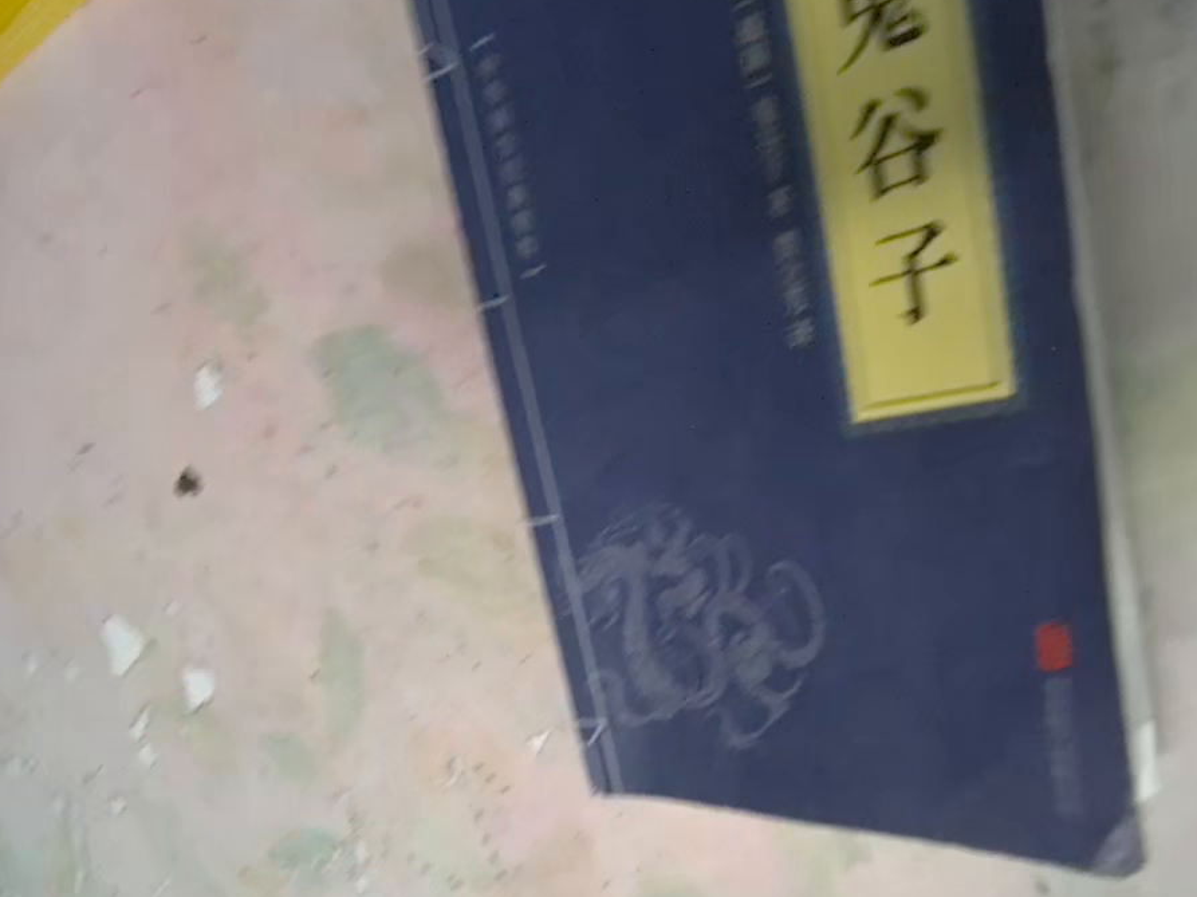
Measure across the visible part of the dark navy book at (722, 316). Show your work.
Real span ~ 12.7 cm
Edges: (491, 348), (1073, 268)
Apparent span = sqrt((1073 - 491)**2 + (348 - 268)**2) = 587 px
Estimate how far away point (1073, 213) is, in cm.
15.5
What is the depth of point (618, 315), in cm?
20.1
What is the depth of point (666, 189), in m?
0.19
